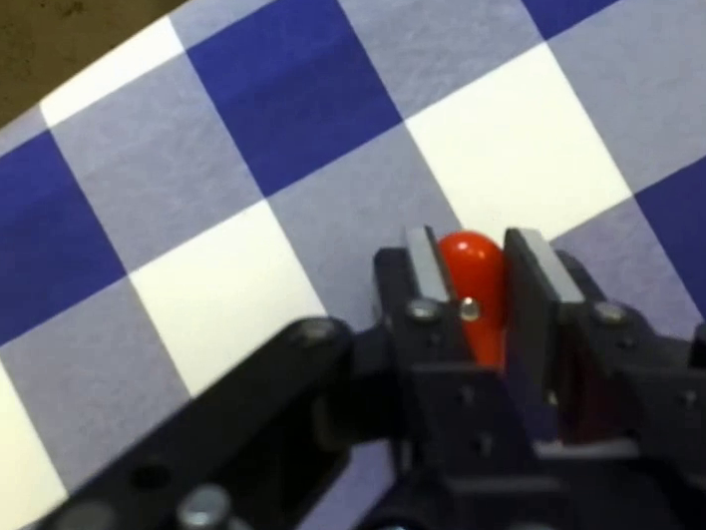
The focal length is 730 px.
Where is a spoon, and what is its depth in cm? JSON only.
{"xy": [475, 276], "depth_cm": 16.5}
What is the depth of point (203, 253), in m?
0.192
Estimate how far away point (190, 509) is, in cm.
8.3
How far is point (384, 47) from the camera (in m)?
0.190
